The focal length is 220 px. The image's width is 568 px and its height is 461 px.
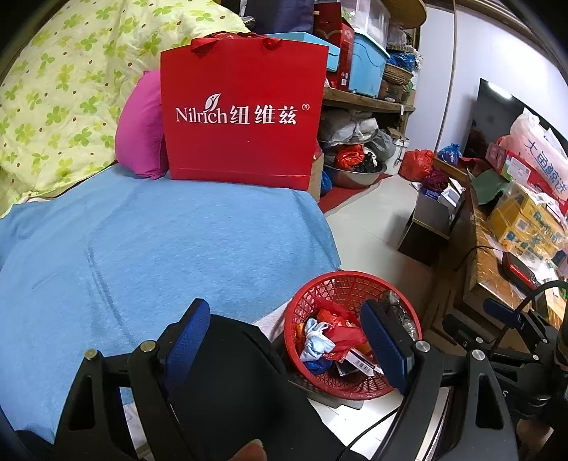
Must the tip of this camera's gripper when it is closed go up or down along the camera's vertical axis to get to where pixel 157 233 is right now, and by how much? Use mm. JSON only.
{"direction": "up", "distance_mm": 52}

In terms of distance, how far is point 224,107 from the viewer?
0.337 m

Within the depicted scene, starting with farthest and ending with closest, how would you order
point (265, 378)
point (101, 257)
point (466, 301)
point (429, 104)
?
point (429, 104) → point (466, 301) → point (101, 257) → point (265, 378)

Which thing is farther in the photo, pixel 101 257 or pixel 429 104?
pixel 429 104

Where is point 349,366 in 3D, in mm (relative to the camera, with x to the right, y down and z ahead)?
(124, 234, 351)

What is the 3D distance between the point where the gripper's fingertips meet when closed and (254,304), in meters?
0.185

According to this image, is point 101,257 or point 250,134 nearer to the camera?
point 101,257

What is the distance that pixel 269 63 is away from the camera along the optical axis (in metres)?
0.278

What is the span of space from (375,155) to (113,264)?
1590mm

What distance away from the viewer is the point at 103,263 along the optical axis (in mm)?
276

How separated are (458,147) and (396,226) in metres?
1.444

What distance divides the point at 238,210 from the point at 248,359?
285 mm

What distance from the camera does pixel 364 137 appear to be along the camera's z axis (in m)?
1.188

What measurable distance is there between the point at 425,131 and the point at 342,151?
1.368 metres

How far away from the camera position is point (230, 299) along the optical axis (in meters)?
0.278

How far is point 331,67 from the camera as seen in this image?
0.589m

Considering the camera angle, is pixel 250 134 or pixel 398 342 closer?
pixel 398 342

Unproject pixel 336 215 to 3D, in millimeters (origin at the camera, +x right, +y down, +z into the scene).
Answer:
(296, -154, 1191)

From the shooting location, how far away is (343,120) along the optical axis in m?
1.059

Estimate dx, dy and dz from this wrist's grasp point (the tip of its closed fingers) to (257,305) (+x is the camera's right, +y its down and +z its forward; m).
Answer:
(-0.038, 0.056, 0.177)

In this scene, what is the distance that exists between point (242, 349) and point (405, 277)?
0.899 m

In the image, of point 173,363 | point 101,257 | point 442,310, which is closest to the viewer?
point 173,363

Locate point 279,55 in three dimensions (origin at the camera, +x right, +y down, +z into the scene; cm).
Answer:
(-0.7, -32.0, 26.9)

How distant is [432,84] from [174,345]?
2582 millimetres

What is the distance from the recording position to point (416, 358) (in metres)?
0.062

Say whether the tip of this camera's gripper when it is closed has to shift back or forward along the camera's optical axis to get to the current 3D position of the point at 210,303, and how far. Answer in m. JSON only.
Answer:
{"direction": "forward", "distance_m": 0.131}

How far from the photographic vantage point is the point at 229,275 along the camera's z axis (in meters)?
0.302
